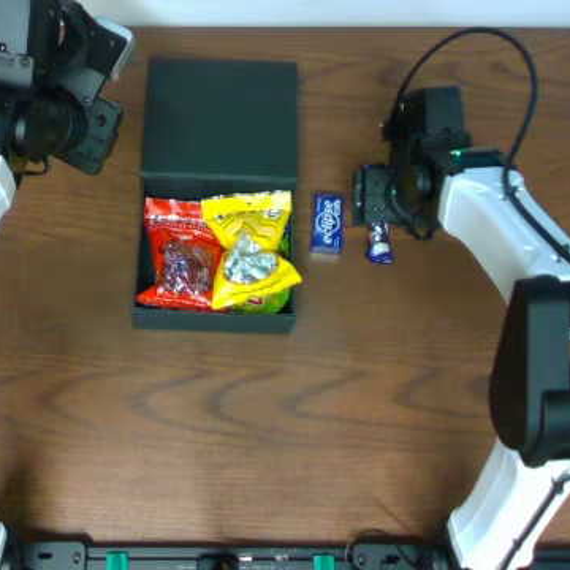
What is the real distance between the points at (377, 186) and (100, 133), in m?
0.354
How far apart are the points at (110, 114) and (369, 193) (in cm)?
34.4
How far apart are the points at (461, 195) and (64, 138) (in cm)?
34.6
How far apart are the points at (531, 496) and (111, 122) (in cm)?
46.6
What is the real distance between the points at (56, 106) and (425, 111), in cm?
37.1
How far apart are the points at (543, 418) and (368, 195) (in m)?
0.407
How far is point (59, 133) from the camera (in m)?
0.608
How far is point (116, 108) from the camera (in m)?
0.652
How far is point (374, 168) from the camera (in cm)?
84.3
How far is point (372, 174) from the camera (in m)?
0.843
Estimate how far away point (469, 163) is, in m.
0.654
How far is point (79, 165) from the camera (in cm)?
66.6
